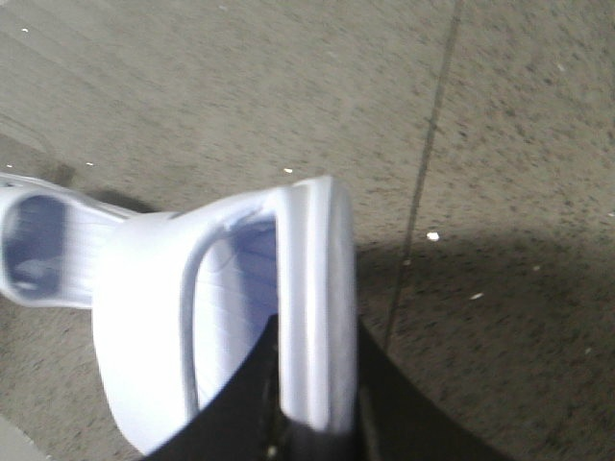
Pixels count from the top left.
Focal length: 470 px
The spot at (155, 196) lies at roughly 43.4 cm from the camera.
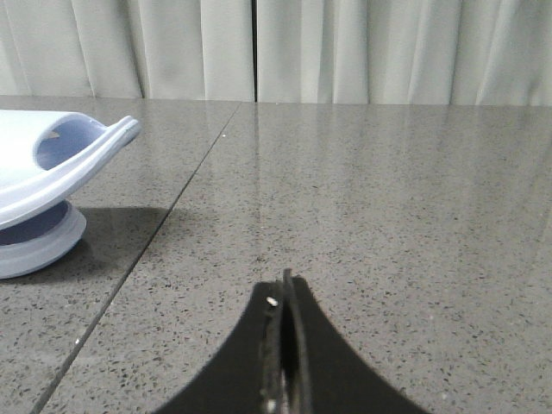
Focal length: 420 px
The spot at (198, 190) lies at roughly 39.6 cm from the camera.
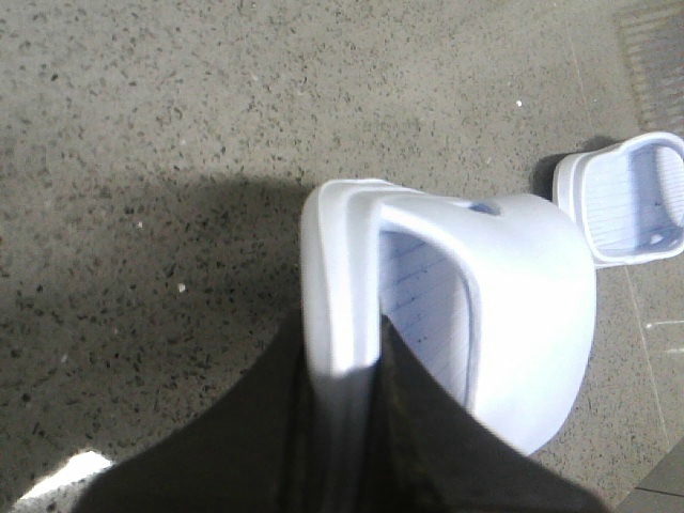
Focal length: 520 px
The spot at (659, 90) lies at roughly 55.8 cm from the camera.
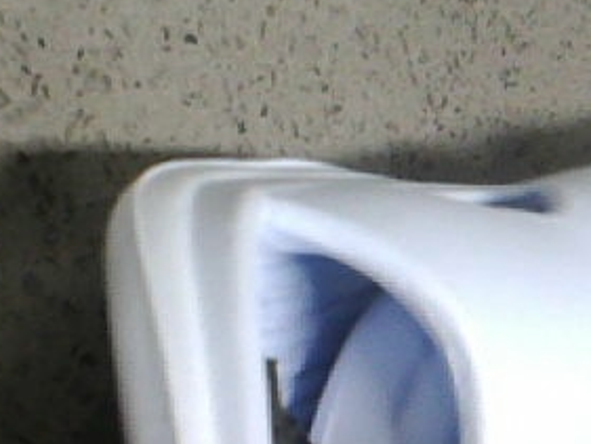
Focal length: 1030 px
The spot at (207, 335) lies at roughly 11.3 cm from the camera.
